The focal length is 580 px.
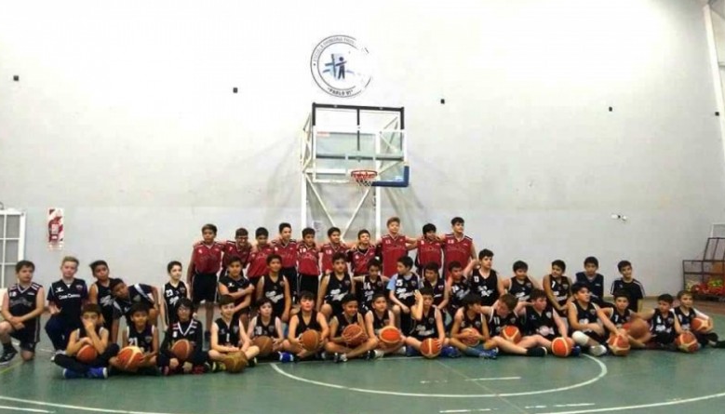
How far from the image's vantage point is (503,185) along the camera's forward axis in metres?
11.3

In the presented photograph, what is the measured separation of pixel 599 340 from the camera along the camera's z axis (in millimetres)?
6413

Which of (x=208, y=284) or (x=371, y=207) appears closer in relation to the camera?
(x=208, y=284)

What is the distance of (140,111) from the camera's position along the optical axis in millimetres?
10271

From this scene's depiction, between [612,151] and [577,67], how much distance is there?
186 centimetres

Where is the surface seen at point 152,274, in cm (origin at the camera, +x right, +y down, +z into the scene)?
(-364, 117, 1011)

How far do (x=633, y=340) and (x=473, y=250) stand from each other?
222 cm

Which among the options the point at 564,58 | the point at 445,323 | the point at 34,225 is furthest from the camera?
the point at 564,58

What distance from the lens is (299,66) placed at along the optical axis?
10.8 metres

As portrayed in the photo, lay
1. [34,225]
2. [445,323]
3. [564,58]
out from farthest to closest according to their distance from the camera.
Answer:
[564,58] > [34,225] > [445,323]

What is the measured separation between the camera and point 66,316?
19.2ft

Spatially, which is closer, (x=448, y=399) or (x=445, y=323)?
(x=448, y=399)

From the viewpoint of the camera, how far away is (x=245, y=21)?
1065 cm

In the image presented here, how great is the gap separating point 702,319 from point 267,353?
16.0ft

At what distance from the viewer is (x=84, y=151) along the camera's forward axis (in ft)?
33.0

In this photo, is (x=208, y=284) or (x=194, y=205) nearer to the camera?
(x=208, y=284)

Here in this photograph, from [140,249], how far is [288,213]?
8.53 feet

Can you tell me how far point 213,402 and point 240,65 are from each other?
757cm

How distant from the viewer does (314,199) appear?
10586 mm

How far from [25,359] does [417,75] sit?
8019mm

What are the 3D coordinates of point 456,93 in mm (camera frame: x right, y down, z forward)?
(1822, -2201, 11312)

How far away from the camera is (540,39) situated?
11.8m

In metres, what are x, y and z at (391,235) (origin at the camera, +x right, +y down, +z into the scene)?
(0.38, 0.38, 7.74)
